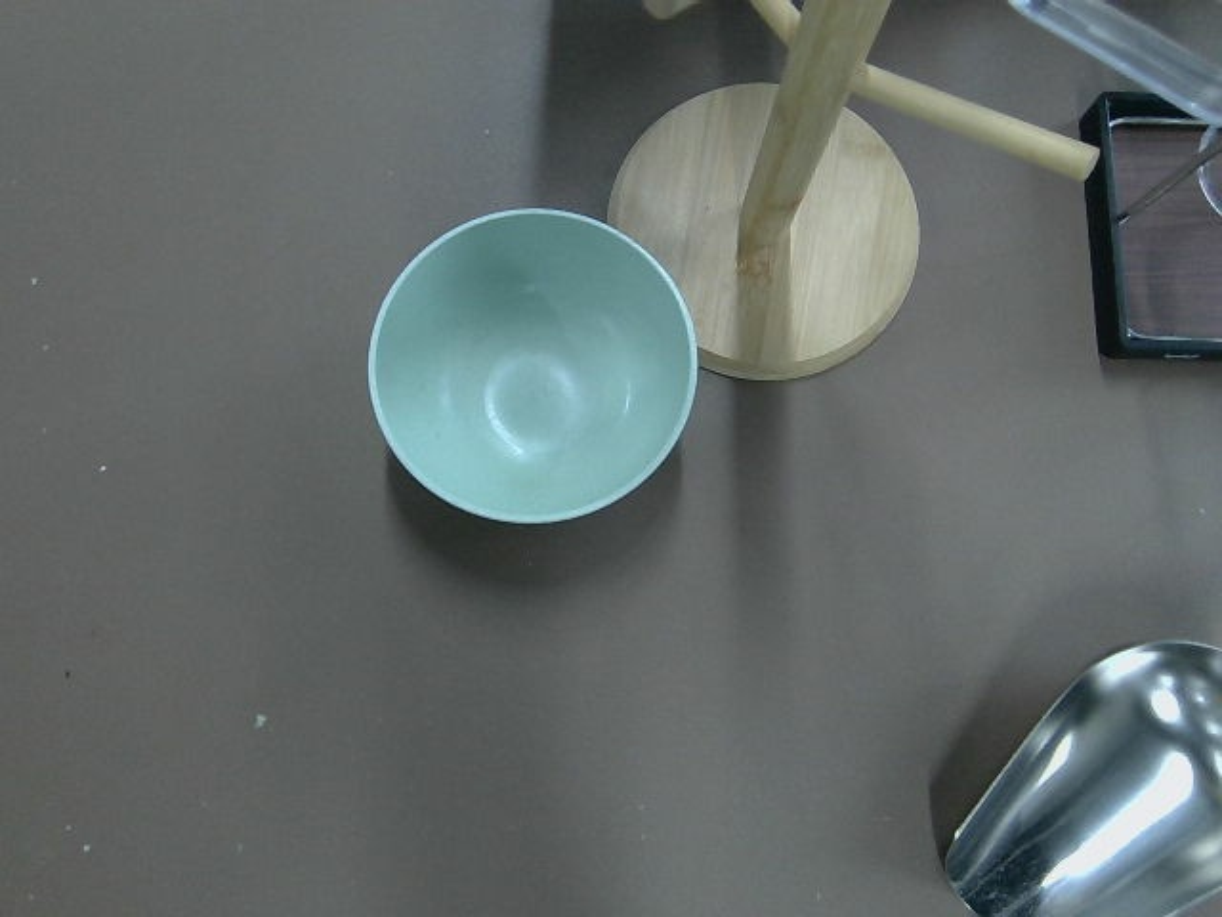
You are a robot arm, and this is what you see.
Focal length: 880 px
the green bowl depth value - 16 in
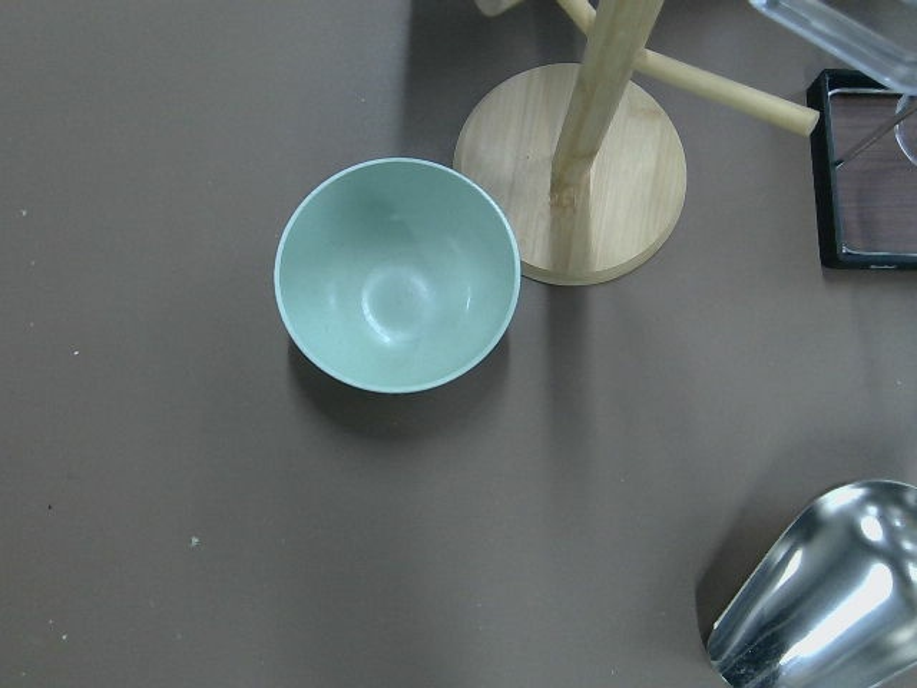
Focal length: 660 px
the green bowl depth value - 16 in
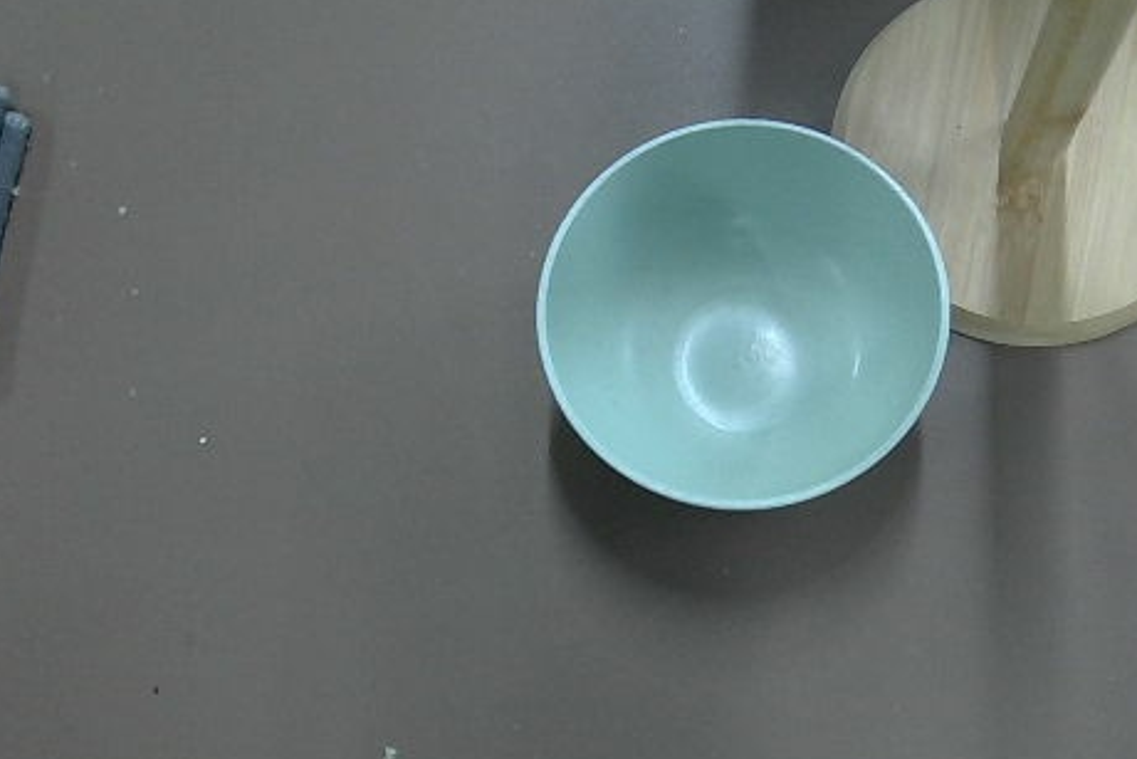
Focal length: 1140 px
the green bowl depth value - 17 in
